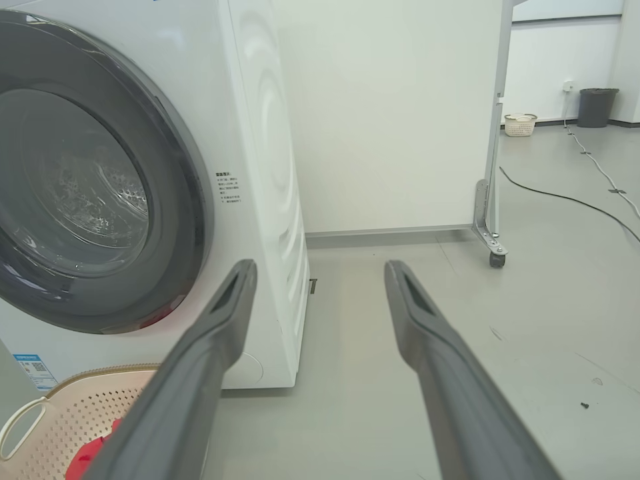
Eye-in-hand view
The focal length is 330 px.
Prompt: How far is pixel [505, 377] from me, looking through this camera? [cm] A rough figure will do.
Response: ~65 cm.

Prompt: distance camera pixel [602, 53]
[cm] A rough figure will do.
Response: ~257 cm.

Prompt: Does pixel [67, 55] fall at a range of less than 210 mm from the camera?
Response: No.

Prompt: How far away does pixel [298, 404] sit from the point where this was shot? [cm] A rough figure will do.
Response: ~63 cm.

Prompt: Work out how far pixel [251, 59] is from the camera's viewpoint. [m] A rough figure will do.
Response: ~0.48 m.

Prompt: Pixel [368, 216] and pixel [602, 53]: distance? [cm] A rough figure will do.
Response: ~282 cm.

